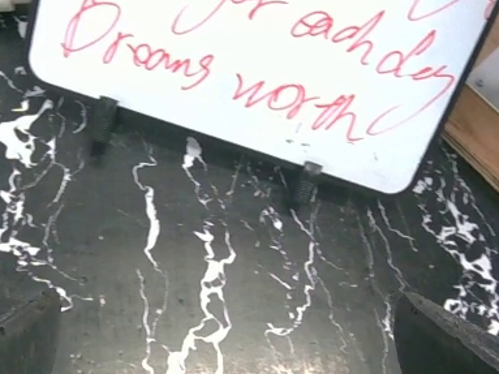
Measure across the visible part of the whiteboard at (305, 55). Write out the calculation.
Actual span ≈ 30.6 cm
Opposite edges: (29, 55), (473, 55)
Span in pixels = 473 - 29 = 444 px
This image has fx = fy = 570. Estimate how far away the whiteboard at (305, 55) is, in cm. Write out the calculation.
Distance from the camera = focal length · actual span / span in pixels = 570 · 30.6 / 444 = 39.3 cm
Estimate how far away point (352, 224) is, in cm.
43.7
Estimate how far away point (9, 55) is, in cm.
42.0
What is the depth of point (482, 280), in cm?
44.6
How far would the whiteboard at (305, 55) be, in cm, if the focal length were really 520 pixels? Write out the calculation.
Distance from the camera = focal length · actual span / span in pixels = 520 · 30.6 / 444 = 35.8 cm
